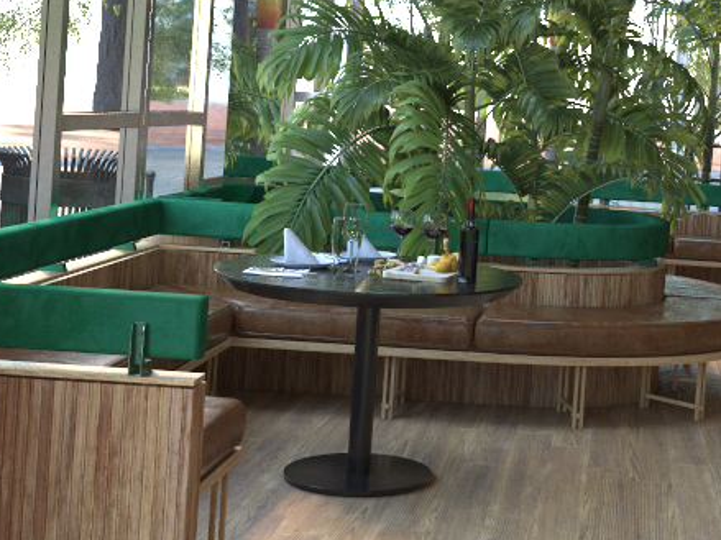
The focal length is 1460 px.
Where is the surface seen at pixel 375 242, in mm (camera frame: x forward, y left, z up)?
(6771, -70, 128)

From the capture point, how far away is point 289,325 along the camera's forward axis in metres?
6.38

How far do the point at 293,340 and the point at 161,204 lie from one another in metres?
1.00

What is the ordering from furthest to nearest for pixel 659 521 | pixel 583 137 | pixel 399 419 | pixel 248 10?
pixel 583 137
pixel 248 10
pixel 399 419
pixel 659 521

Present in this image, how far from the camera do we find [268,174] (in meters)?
6.70

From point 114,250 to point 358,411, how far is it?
1.74 m

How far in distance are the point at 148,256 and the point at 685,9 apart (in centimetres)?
535

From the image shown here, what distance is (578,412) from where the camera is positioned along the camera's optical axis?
20.8ft

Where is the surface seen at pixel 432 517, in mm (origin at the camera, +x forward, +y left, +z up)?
(5009, -250, -821)

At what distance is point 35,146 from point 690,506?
2.88 metres

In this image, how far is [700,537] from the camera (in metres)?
4.82

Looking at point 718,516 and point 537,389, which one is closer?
point 718,516

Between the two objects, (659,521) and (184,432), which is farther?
(659,521)

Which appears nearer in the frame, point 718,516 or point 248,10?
point 718,516

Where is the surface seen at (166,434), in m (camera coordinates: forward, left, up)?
(4.00, 0.48, -0.42)

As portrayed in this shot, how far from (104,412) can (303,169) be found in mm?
2909

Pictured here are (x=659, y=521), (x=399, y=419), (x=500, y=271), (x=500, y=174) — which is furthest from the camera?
(x=500, y=174)

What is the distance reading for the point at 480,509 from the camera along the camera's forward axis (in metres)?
5.11

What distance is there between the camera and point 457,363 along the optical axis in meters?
6.78

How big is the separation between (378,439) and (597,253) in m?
1.38

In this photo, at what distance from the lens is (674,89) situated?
710 cm

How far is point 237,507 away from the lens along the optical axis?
509 cm

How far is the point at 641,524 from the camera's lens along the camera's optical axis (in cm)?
496
